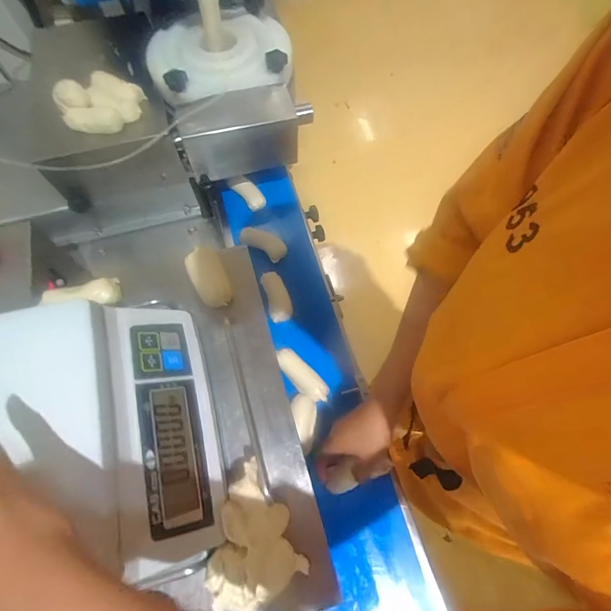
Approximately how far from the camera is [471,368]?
236mm

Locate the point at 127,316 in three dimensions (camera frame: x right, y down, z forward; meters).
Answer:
(-0.181, 0.011, 0.364)

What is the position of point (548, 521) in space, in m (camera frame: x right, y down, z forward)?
(0.128, 0.113, 0.188)

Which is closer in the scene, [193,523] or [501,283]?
[501,283]

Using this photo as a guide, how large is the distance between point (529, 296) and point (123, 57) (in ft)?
2.589

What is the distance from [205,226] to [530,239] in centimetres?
67.3

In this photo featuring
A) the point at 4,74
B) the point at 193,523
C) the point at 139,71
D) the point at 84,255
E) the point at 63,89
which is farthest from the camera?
the point at 4,74

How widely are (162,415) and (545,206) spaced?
362 millimetres

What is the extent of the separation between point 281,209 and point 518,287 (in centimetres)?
64.4

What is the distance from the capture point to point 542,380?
18.5cm

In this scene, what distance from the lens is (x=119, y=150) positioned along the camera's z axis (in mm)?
583

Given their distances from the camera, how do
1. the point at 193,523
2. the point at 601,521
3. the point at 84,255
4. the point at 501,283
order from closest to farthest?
the point at 601,521
the point at 501,283
the point at 193,523
the point at 84,255

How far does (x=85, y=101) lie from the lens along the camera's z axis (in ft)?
1.901

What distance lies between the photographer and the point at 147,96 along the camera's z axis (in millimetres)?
628

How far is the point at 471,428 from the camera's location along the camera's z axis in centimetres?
23.7

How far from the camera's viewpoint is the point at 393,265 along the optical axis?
5.276 ft

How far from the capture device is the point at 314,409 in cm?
57.1

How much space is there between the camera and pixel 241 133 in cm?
60.4

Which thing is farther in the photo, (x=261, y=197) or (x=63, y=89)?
(x=261, y=197)

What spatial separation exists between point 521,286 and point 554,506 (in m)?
0.119

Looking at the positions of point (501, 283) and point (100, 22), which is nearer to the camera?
point (501, 283)

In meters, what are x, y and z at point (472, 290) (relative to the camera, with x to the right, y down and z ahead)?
(0.122, -0.011, 0.262)

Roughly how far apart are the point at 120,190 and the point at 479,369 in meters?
0.684
